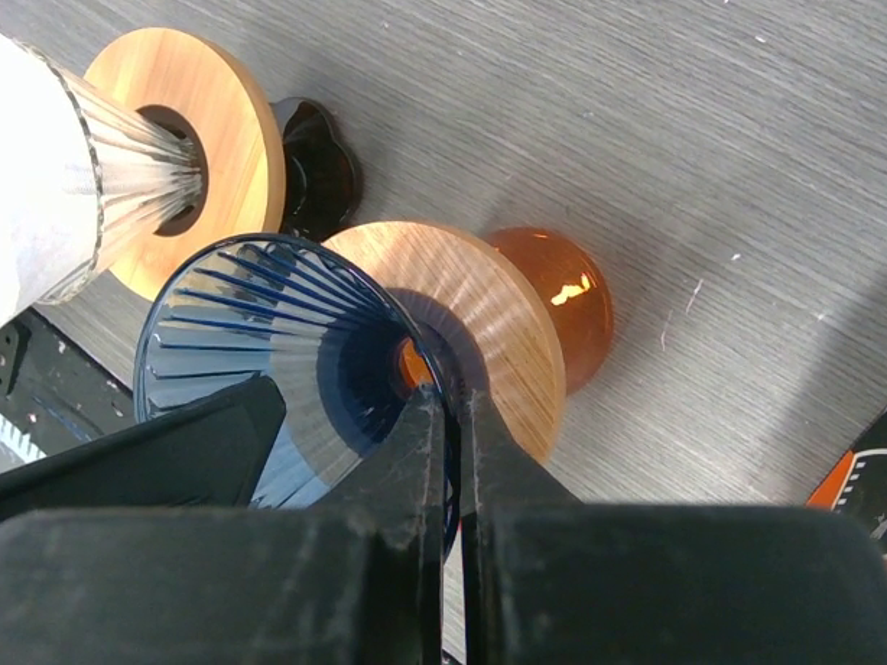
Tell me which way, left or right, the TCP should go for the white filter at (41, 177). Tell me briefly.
My answer: left.
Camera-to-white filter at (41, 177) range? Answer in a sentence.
It's roughly 7.4 inches from the lens.
